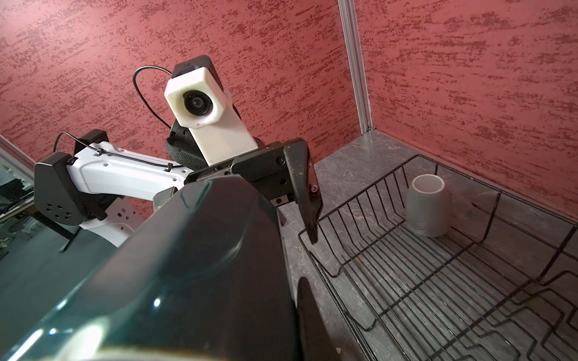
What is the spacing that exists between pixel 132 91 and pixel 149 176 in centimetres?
42.8

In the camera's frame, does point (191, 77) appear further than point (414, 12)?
No

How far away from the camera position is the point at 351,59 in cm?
71.6

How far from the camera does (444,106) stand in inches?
20.16

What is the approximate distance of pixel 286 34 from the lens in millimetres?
630

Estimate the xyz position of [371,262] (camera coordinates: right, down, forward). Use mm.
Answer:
(192, 182, 451)

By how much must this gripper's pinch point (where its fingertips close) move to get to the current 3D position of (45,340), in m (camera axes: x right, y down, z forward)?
(-0.046, -0.020, -0.054)

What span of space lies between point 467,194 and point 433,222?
167 millimetres

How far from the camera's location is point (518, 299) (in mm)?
324

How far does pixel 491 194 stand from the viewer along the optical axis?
45.4cm

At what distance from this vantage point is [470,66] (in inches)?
16.35

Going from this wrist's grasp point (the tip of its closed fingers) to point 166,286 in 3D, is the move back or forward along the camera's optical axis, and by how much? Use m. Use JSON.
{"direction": "back", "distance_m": 0.047}

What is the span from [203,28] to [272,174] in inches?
22.39

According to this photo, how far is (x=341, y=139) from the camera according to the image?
868 millimetres

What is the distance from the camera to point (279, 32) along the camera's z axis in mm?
622

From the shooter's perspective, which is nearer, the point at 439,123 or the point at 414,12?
the point at 414,12

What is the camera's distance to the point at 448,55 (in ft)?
1.458

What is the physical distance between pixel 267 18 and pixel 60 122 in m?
0.634

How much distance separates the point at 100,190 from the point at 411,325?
388 mm

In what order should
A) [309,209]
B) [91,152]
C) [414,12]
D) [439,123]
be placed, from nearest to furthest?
[309,209], [91,152], [414,12], [439,123]

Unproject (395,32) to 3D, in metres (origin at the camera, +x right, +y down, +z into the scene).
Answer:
(0.294, -0.356, 0.540)

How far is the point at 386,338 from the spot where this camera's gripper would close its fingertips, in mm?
377

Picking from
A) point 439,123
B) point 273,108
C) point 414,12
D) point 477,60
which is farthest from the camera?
point 273,108

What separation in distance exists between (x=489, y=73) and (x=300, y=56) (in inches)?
18.87

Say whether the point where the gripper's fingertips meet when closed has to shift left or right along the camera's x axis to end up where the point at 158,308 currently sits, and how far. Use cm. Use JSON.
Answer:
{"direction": "left", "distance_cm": 2.6}

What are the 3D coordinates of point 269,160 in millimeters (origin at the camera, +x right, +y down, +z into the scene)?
(-14, -13, 182)
